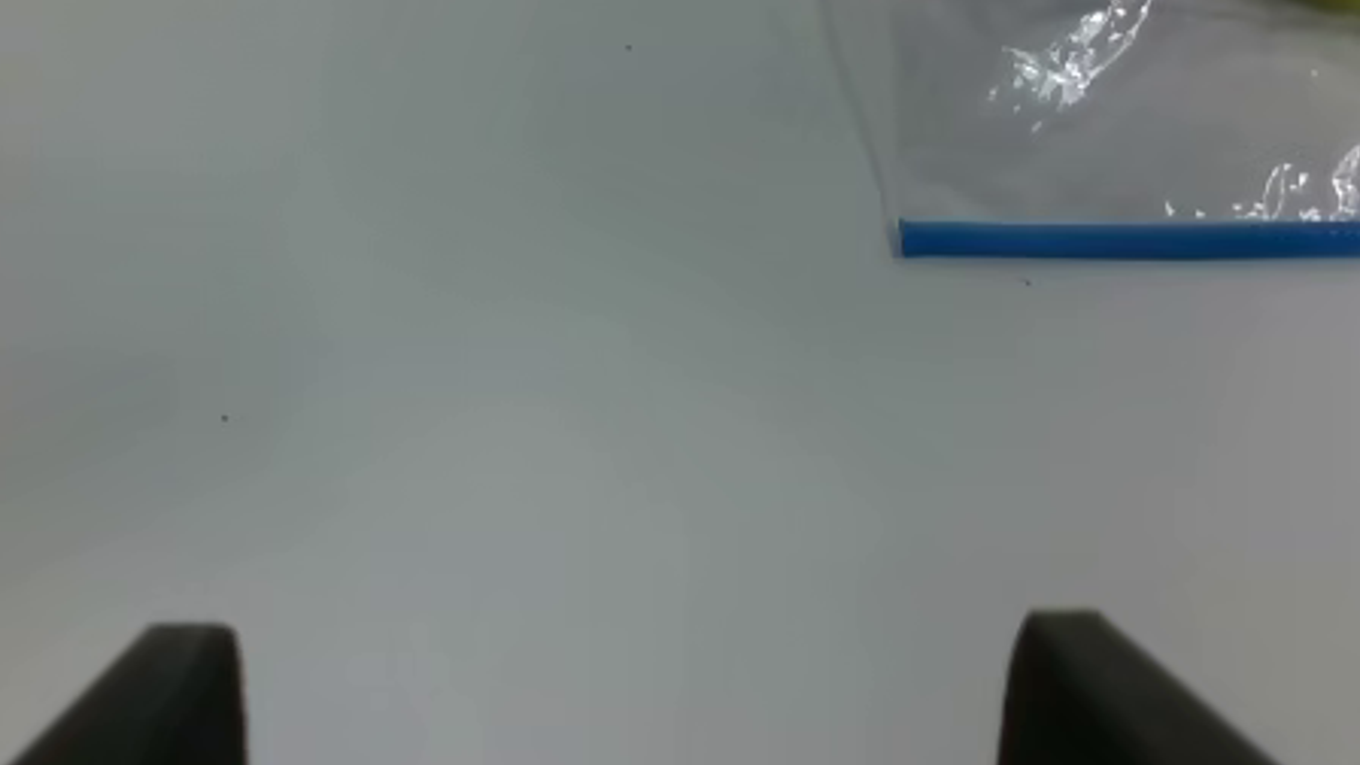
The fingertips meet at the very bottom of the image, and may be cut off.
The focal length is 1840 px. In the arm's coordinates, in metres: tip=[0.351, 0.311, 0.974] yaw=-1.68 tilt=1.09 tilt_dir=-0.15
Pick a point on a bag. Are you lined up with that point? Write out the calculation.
Bag: at (1133, 28)
Spot straight below the gripper: below the picture
Offset right in the picture ≈ 0.155 m
Offset up in the picture ≈ 0.299 m
Picture right, in the arm's axes = (cos(yaw), sin(yaw)) = (cos(-1.68), sin(-1.68)) = (-0.109, -0.994)
Picture up, in the arm's axes = (-sin(yaw), cos(yaw)) = (0.994, -0.109)
Move = offset right · picture right + offset up · picture up = 0.155 · (-0.109, -0.994) + 0.299 · (0.994, -0.109) = (0.280, -0.187) m
Goal = tip + move = (0.351, 0.311) + (0.280, -0.187) = (0.631, 0.124) m
Distance to move = √(0.280² + (-0.187)²) = 0.337 m
Lined up (within 0.02 m)? 0.337 ≥ 0.02, so no
